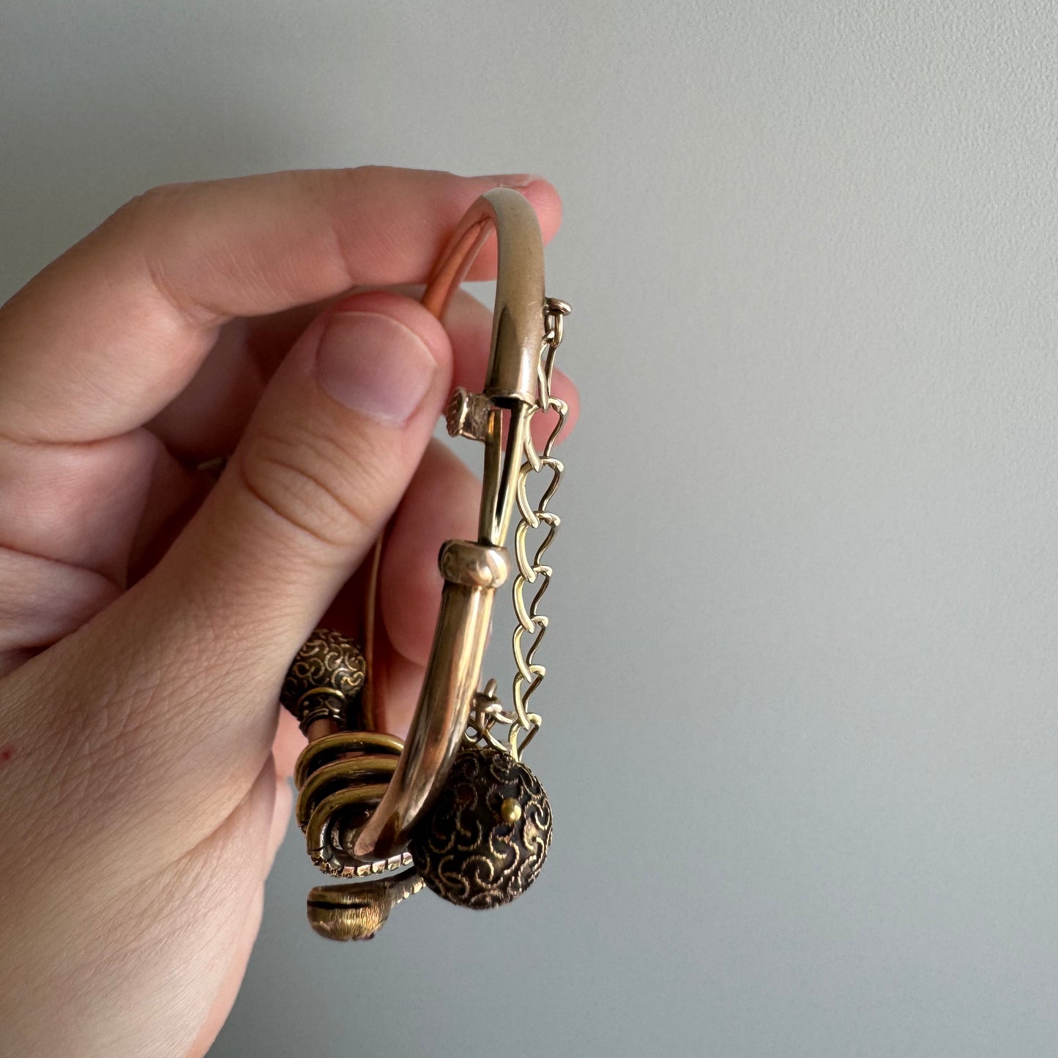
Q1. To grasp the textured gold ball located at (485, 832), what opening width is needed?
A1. Approx. 1.6 cm.

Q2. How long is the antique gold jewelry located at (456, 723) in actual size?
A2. Approx. 7.9 cm.

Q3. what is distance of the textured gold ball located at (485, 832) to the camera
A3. Approx. 13.6 cm.

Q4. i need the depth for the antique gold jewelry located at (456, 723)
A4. Approx. 13.6 cm.

